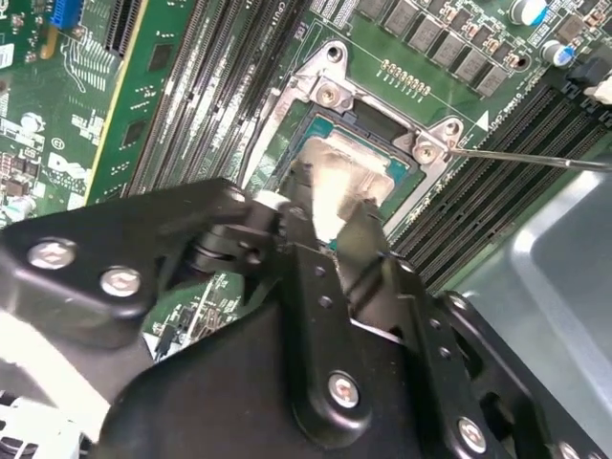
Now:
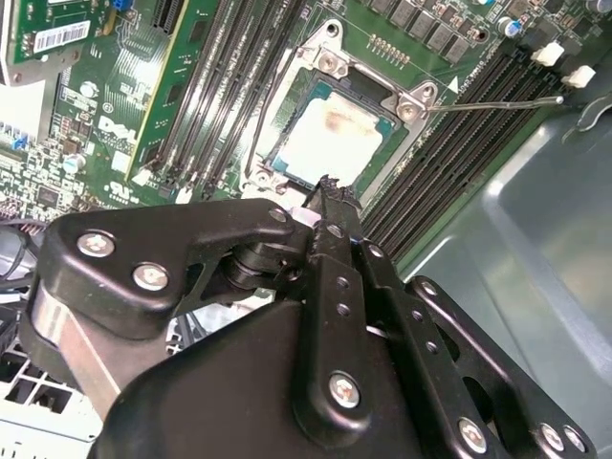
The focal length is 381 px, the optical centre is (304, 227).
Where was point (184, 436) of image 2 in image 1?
on the gripper
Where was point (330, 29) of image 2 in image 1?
[331, 52]
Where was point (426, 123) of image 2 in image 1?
[447, 166]
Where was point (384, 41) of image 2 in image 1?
[400, 68]
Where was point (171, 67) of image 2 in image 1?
[126, 103]
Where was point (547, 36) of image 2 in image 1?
[609, 67]
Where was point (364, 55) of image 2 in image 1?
[374, 85]
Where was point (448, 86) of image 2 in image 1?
[477, 123]
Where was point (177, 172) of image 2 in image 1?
hidden
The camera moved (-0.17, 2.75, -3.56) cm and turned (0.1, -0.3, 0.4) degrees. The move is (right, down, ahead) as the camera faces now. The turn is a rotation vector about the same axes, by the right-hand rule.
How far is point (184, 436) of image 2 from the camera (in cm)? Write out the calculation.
In image 1: it moves with the camera, so can't triangulate
Depth ≈ 5.0 cm
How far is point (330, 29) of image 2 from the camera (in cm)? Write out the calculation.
In image 1: (331, 52)
Lens distortion: small
With the camera's turn undone = (331, 52) rotated by (-0.1, 0.3, -0.4) degrees = (332, 53)
Parallax in y = 53 − 29 = 24 px
Pixels from centre = 53 − 227 = -174 px
Depth = (focal length × move down − pixels from centre × move ahead) ÷ parallax = (381 × 2.75 − (-174) × (-3.56)) ÷ 24 = (1047.75 − 619.44) ÷ 24 = 428.31 ÷ 24 = 17.8 cm
